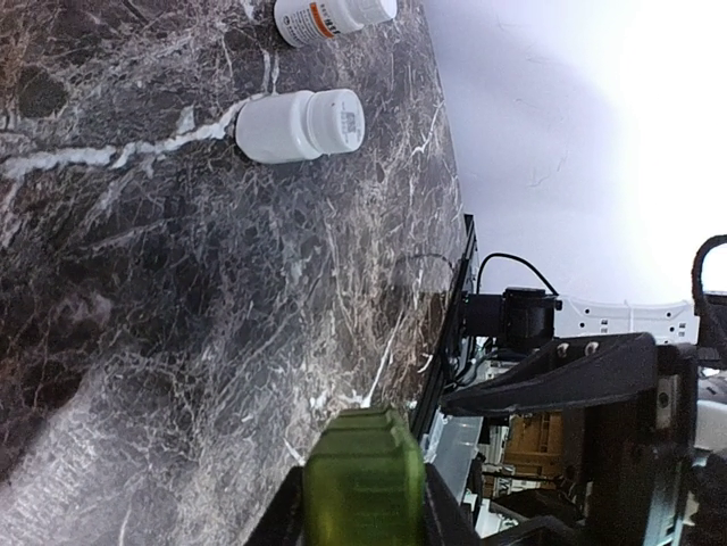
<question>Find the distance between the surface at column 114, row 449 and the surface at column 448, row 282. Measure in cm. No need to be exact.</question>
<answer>about 45 cm</answer>
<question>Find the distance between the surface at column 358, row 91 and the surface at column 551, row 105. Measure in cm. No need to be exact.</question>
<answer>about 42 cm</answer>
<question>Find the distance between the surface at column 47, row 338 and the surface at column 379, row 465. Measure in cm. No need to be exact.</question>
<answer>about 10 cm</answer>
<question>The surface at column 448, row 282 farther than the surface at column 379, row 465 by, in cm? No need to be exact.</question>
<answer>about 44 cm</answer>
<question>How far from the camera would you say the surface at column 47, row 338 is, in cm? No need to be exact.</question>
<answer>about 9 cm</answer>
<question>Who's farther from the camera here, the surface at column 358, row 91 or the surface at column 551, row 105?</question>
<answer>the surface at column 551, row 105</answer>
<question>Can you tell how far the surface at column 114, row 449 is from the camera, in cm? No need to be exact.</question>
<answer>about 10 cm</answer>
